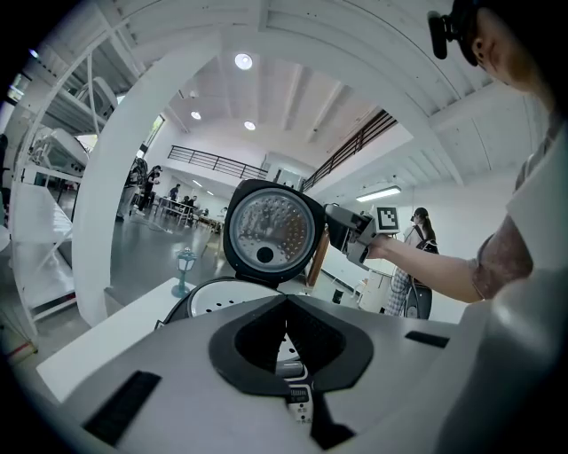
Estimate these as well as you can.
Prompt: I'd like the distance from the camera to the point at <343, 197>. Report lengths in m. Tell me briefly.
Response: Somewhere near 4.18 metres.

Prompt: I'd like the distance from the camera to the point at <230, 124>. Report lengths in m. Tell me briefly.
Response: Somewhere near 5.85 metres.

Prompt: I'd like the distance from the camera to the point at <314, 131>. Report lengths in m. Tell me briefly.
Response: Somewhere near 5.39 metres.

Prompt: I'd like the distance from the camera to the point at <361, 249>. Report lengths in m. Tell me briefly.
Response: Somewhere near 0.28 metres.

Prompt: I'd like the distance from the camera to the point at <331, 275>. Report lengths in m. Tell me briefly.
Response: Somewhere near 4.22 metres.

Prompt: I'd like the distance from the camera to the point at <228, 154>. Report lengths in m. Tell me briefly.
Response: Somewhere near 6.13 metres.

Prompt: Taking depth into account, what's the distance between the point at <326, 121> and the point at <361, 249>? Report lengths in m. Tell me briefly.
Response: Best guess: 7.03 metres.

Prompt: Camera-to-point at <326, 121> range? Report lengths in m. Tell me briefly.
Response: The point at <326, 121> sits about 4.97 metres away.

